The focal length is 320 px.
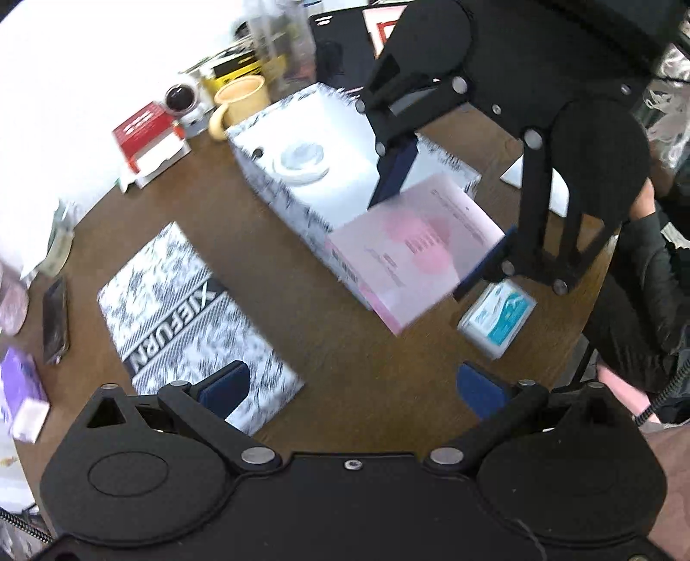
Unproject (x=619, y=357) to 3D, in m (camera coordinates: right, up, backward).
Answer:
(0.503, -0.139, -0.442)

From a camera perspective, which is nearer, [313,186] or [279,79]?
[313,186]

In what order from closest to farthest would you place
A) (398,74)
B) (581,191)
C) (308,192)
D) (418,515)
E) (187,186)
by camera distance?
1. (418,515)
2. (581,191)
3. (398,74)
4. (308,192)
5. (187,186)

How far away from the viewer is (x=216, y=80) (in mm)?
484

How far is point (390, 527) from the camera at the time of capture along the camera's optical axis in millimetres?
39

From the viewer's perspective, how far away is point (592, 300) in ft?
1.060

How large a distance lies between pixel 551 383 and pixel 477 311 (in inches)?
4.76

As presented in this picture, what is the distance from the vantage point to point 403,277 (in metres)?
0.178

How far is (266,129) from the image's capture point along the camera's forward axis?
15.48 inches

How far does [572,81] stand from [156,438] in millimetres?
167

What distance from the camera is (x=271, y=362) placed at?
0.942 ft

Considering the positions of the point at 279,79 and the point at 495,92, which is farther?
the point at 279,79

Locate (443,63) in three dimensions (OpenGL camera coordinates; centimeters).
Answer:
(4.1, 10.0, -11.6)

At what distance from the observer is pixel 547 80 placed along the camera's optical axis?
0.087 meters

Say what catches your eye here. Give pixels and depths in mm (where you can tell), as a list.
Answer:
- phone [56, 319]
- brown table [268, 281]: 368 mm
- purple tissue pack [22, 389]
- small dark jar [181, 97]: 456 mm
- open floral box [302, 173]: 405 mm
- yellow mug [239, 102]: 449 mm

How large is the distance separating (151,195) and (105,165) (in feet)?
0.539

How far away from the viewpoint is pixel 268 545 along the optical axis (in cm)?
3.7
